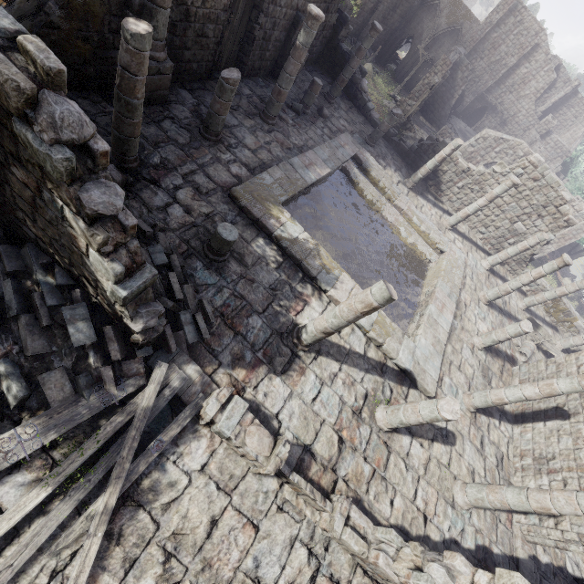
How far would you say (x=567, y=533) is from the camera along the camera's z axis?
864 centimetres

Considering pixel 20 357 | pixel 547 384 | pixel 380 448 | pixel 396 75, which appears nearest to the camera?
pixel 20 357

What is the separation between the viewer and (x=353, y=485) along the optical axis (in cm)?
728

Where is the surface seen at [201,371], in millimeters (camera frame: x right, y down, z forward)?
(-1980, 1741, 6367)

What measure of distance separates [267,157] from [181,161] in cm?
358

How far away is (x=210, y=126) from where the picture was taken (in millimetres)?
9695

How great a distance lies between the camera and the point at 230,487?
5.86 metres

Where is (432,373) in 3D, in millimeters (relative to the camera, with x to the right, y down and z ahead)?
(4994, 2893, 10344)

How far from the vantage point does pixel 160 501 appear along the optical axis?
5.19 meters

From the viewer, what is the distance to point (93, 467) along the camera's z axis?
4.85 metres

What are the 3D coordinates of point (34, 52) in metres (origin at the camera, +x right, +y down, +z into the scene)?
(-2.79, -2.60, 3.17)

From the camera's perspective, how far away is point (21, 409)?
477 cm

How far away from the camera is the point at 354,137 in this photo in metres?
16.8

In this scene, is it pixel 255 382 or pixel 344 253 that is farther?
pixel 344 253

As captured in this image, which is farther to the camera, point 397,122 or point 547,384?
point 397,122

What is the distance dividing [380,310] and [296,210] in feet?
16.2

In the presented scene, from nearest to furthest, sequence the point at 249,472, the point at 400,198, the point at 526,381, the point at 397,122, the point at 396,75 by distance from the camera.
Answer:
1. the point at 249,472
2. the point at 526,381
3. the point at 400,198
4. the point at 397,122
5. the point at 396,75

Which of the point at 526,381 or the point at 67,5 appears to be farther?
the point at 526,381

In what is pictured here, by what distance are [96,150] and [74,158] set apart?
1.04 ft

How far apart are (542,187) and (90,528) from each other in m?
23.3

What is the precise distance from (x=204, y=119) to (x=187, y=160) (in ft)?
5.81

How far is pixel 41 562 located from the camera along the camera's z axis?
4215mm

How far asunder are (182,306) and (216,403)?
2.35 metres
